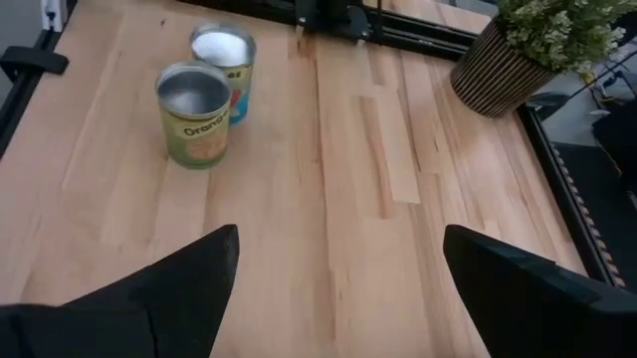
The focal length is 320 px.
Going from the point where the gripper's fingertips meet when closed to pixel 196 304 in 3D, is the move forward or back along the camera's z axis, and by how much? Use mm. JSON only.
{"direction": "back", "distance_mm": 35}

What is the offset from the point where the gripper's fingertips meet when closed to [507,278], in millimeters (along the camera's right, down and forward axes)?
(36, 5, -32)

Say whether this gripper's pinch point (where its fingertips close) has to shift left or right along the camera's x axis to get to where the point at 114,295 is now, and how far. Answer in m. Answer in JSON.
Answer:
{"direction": "left", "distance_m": 0.048}

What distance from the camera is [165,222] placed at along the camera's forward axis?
0.329m

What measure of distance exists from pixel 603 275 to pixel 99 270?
0.615 m

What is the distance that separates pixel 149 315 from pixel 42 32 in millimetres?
500

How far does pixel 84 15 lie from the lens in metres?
0.423

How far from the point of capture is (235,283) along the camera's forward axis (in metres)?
0.320

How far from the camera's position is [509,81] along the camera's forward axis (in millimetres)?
492

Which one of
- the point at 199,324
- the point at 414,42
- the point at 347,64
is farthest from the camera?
the point at 414,42

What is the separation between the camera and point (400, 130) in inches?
19.08

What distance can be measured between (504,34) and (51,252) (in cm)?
61.2

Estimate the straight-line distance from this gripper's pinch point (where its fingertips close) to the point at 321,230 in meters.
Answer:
0.267

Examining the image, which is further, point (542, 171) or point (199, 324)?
point (542, 171)

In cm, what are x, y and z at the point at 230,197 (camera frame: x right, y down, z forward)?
(-9.6, 1.9, 36.1)

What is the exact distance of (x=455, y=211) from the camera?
44.2cm

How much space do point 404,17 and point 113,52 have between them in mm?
487

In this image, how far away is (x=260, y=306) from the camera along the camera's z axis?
12.45 inches

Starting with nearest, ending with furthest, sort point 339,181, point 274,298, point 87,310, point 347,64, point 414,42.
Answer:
point 87,310, point 274,298, point 339,181, point 347,64, point 414,42

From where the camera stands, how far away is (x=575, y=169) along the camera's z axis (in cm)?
193.3

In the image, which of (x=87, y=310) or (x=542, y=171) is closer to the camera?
(x=87, y=310)

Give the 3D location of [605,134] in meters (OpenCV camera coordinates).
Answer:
(1.931, -0.307, 2.122)

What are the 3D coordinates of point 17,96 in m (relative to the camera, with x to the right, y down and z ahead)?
(-0.327, -0.092, 0.348)

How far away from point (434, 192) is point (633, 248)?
2.055 meters

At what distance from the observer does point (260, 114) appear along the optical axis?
0.426 m

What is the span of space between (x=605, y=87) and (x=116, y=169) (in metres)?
3.428

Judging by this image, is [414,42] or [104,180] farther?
[414,42]
